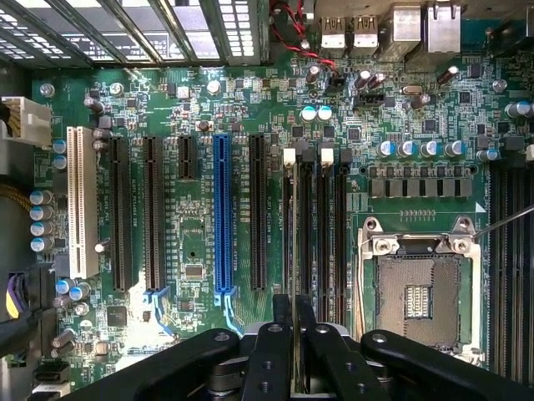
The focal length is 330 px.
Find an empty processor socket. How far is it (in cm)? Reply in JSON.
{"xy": [417, 292], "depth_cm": 19.6}
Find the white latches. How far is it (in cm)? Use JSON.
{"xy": [289, 156], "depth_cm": 17.8}
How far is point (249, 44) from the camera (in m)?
0.167
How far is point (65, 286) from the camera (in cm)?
19.0
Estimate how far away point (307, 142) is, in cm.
19.4
